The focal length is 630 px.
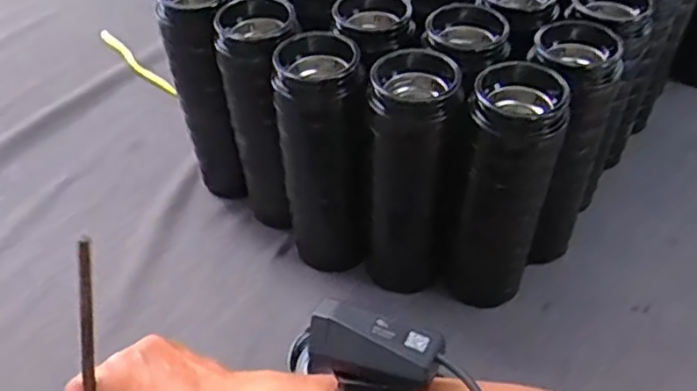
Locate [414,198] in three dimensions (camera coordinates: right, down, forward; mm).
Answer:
(51, 3, 477)

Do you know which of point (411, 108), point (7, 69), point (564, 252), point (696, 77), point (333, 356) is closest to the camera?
point (333, 356)

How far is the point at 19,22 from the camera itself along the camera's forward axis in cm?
86.6

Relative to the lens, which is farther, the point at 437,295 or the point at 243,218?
the point at 243,218

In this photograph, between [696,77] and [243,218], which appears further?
[696,77]

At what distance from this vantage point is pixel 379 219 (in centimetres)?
50.6

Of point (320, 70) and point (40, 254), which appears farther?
point (40, 254)

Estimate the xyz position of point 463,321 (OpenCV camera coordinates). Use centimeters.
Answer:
(9.8, 10.7, 52.3)

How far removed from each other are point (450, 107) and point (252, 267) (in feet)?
0.818

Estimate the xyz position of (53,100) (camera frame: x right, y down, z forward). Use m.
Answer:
(-0.335, -0.108, 0.730)

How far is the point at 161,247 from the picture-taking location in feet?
1.912

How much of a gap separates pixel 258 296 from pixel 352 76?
0.709 feet

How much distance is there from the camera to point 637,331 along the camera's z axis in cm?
50.0

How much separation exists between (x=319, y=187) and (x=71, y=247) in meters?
0.245

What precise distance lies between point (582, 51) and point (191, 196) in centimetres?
38.0

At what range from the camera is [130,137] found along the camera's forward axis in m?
0.671

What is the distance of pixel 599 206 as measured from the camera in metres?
0.586

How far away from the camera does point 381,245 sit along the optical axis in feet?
1.715

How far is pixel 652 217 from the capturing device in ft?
1.903

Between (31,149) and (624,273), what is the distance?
60.2 centimetres

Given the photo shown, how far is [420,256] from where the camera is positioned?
1.694 feet

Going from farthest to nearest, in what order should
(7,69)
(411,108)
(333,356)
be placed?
(7,69)
(411,108)
(333,356)

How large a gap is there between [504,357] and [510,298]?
0.053 meters
